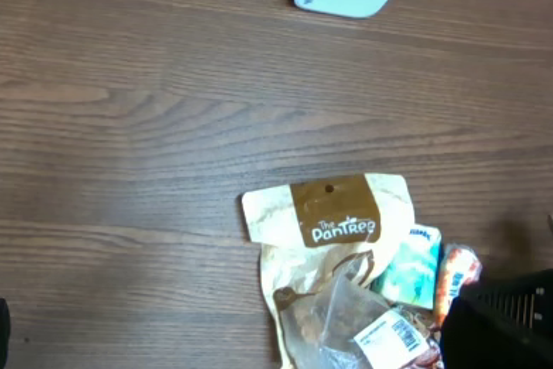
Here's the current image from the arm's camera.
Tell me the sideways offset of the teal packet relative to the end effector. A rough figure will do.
7 inches to the right
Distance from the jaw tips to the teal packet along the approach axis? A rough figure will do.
10 inches
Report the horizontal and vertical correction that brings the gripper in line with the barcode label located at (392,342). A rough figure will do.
6 inches to the right; 9 inches down
